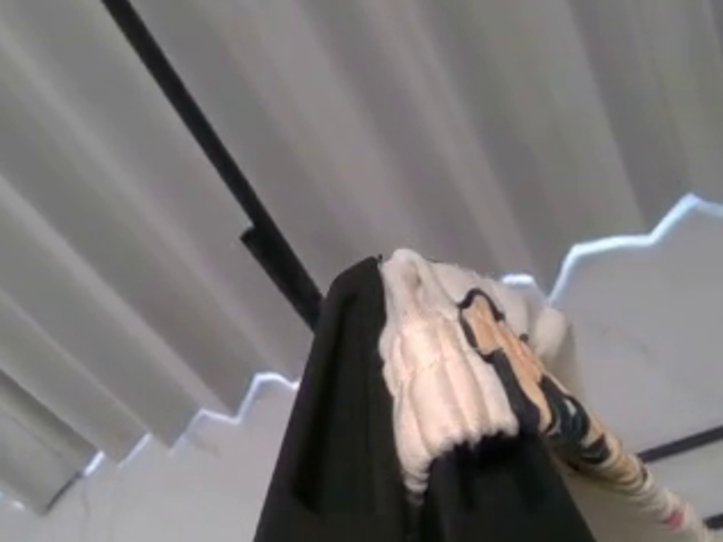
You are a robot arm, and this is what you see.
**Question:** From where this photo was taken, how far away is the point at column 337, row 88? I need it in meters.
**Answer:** Looks like 1.315 meters.

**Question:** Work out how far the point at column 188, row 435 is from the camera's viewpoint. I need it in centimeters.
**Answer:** I'd say 174.7 centimeters.

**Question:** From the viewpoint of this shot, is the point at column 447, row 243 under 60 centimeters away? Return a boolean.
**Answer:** false

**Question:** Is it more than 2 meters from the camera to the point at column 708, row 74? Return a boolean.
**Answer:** false

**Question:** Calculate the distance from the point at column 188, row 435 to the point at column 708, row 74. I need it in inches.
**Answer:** Around 52.2 inches.

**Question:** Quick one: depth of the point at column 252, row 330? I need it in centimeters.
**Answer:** The camera is 164.8 centimeters from the point at column 252, row 330.

